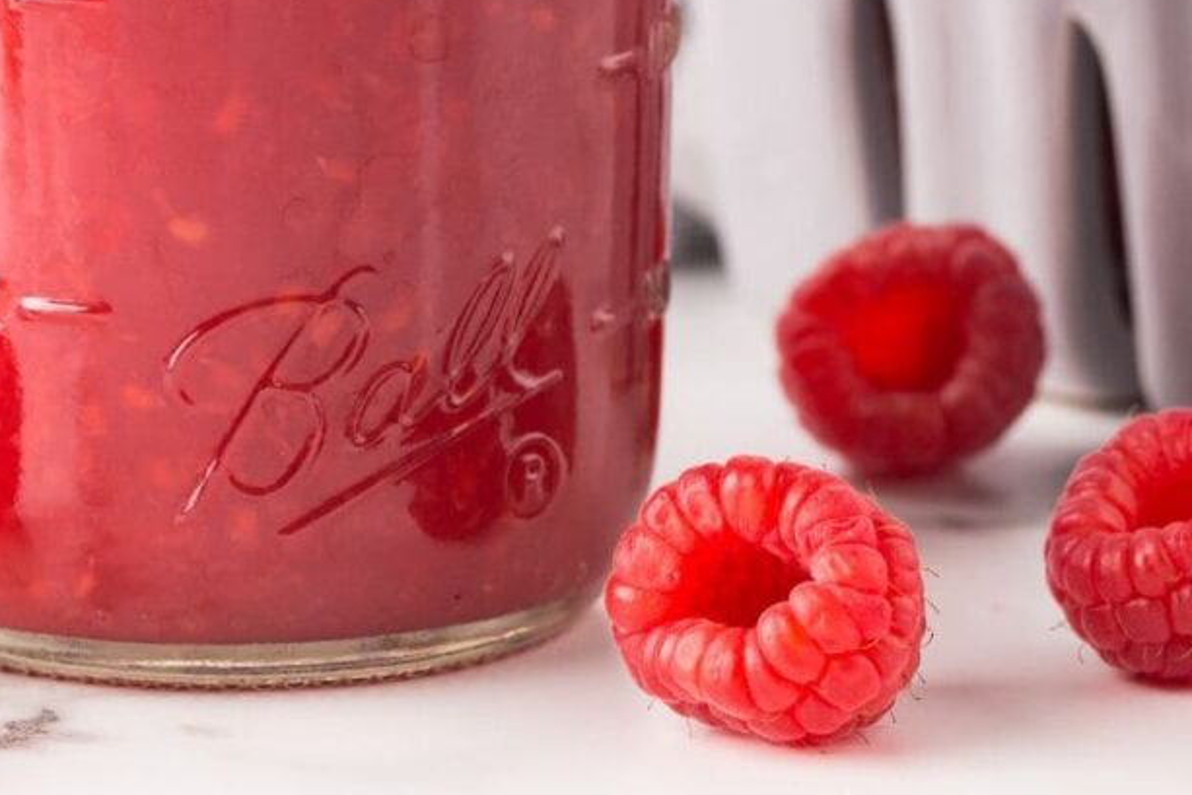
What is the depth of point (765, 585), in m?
0.602
